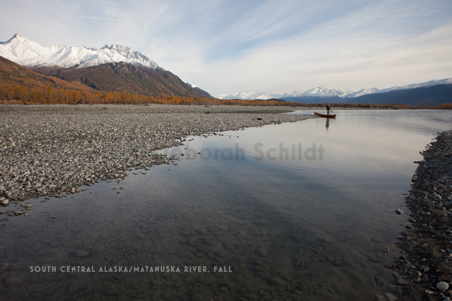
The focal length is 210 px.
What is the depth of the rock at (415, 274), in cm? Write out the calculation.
Endpoints: (408, 272), (421, 274)
Actual span ≈ 30.4 cm
Span in pixels = √((421 - 408)² + (274 - 272)²) = 13 px
Depth = focal length · actual span / span in pixels = 210 · 30.4 / 13 = 491.1 cm
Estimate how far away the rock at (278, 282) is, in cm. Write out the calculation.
Endpoints: (268, 280), (285, 282)
Actual span ≈ 38.5 cm
Span in pixels = √((285 - 268)² + (282 - 280)²) = 17 px
Depth = focal length · actual span / span in pixels = 210 · 38.5 / 17 = 475.6 cm
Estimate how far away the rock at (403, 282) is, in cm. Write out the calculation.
Endpoints: (396, 281), (409, 283)
Actual span ≈ 28.6 cm
Span in pixels = √((409 - 396)² + (283 - 281)²) = 13 px
Depth = focal length · actual span / span in pixels = 210 · 28.6 / 13 = 462.0 cm
